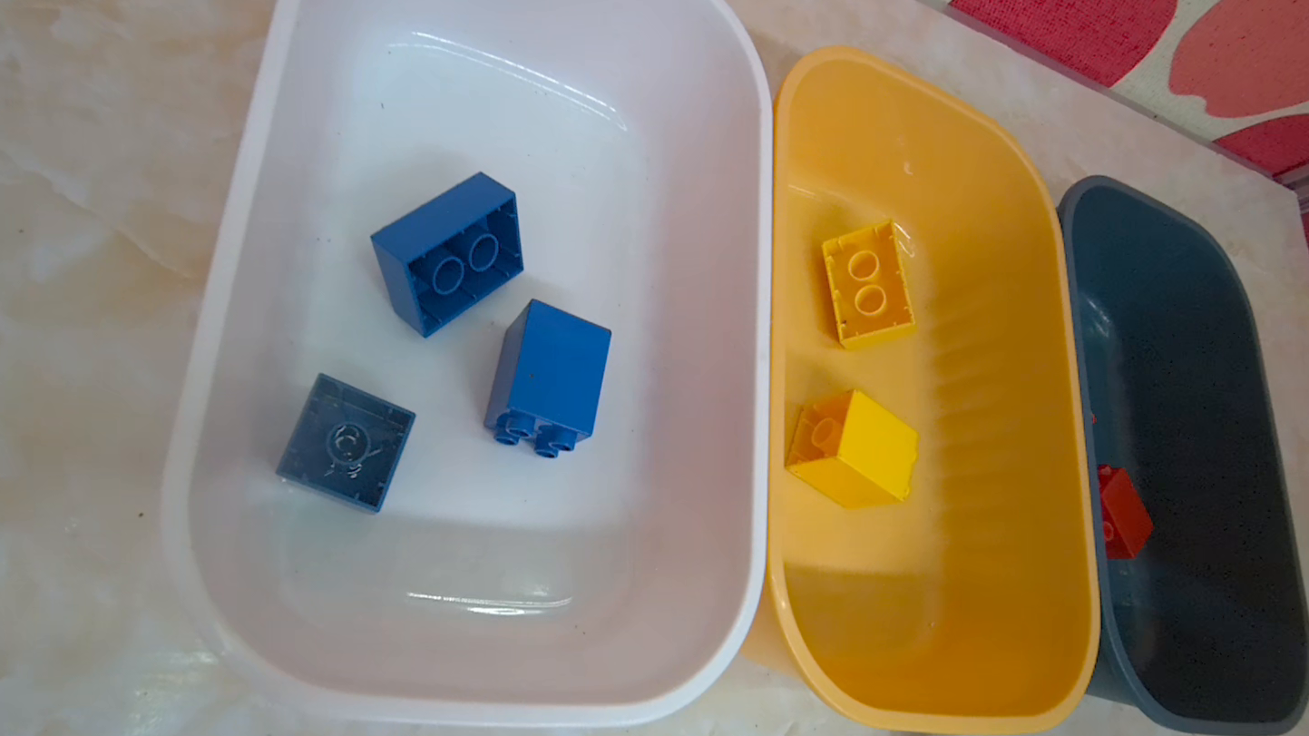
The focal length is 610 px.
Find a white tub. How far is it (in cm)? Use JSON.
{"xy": [491, 36], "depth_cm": 24.8}
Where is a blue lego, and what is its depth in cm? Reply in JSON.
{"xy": [449, 251], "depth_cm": 20.9}
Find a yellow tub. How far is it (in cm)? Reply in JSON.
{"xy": [932, 600], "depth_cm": 29.4}
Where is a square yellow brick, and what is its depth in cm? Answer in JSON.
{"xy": [854, 448], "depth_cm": 25.2}
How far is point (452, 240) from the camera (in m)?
0.213
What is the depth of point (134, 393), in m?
0.193
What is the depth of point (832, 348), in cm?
30.2
